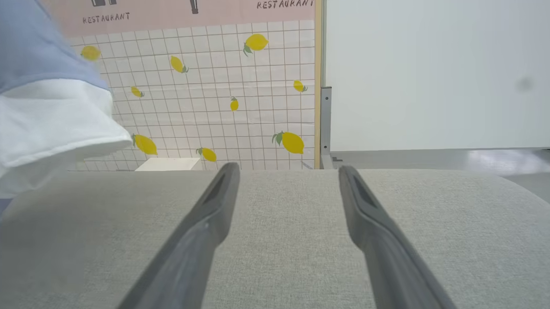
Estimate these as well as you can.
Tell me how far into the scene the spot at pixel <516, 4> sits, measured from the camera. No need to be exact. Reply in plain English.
Close to 0.83 metres.
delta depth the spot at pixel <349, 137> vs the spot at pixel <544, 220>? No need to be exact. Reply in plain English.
by 0.80 metres
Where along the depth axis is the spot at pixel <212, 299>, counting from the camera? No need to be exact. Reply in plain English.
Roughly 0.23 metres from the viewpoint.
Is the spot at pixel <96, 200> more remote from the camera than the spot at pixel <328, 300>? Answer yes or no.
yes
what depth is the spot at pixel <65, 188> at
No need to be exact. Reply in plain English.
Depth: 0.43 metres.
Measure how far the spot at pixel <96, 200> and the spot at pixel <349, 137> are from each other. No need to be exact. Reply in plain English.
Around 0.95 metres.
